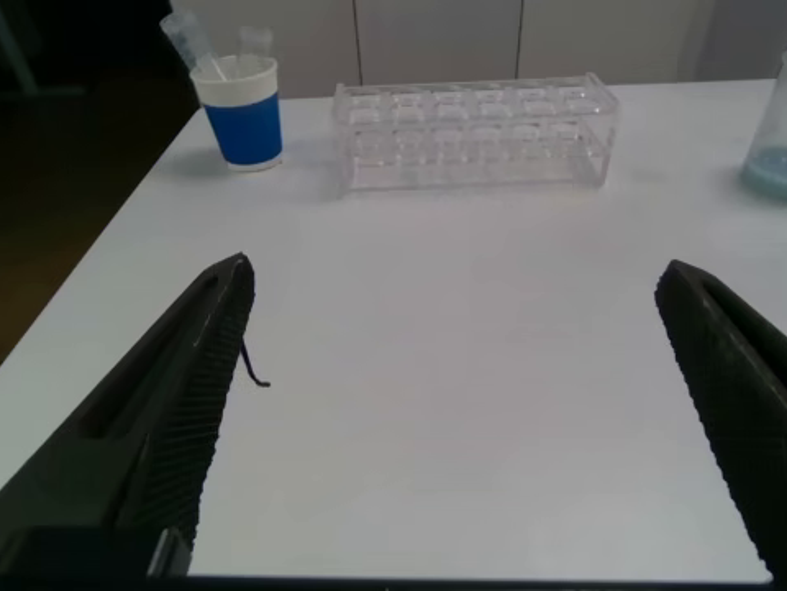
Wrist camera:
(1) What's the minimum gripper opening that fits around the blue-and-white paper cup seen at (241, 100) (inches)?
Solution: ~2.5 in
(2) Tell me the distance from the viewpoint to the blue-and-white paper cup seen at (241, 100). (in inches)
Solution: ~18.5 in
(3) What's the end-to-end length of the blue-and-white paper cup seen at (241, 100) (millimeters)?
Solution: ~106 mm
